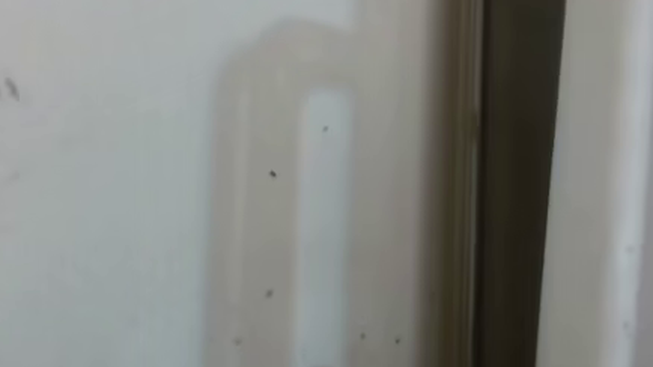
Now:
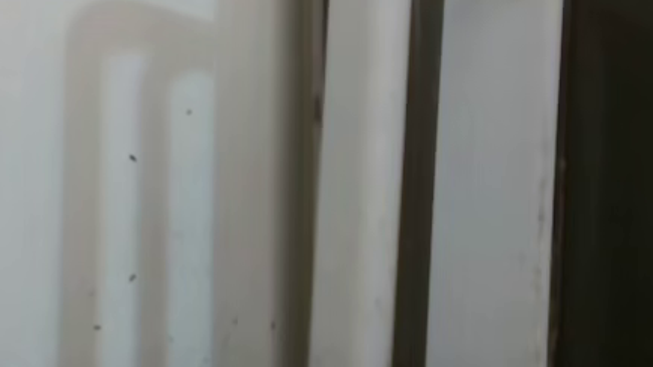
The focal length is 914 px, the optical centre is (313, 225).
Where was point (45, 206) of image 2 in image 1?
[193, 221]
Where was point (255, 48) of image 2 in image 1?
[389, 63]
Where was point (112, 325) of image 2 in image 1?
[250, 339]
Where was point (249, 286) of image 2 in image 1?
[377, 301]
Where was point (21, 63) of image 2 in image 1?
[174, 80]
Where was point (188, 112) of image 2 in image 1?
[325, 127]
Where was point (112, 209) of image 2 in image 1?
[253, 224]
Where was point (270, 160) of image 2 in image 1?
[400, 175]
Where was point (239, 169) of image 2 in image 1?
[371, 184]
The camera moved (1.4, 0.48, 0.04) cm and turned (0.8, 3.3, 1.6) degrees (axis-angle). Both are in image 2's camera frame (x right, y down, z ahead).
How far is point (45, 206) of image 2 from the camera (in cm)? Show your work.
Same point in image 1: (193, 221)
Lens distortion: small
Without the rotation = (193, 221) rotated by (-0.8, -3.3, -1.6) degrees = (139, 238)
Disparity in x = 139 - 45 = 94 px
Pixels from centre = 139 - 313 = -174 px
Depth = (focal length * move right - pixels from centre * move ahead) / disparity = (914 * 1.4 - (-174) * 0.04) / 94 = (1279.6 - (-6.96)) / 94 = 1286.56 / 94 = 13.7 cm
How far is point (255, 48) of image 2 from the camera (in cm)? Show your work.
Same point in image 1: (389, 63)
Lens distortion: small
Without the rotation = (389, 63) rotated by (-0.8, -3.3, -1.6) degrees = (332, 75)
Disparity in x = 332 - 255 = 77 px
Pixels from centre = 332 - 313 = 19 px
Depth = (focal length * move right - pixels from centre * move ahead) / disparity = (914 * 1.4 - 19 * 0.04) / 77 = (1279.6 - 0.76) / 77 = 1278.84 / 77 = 16.6 cm
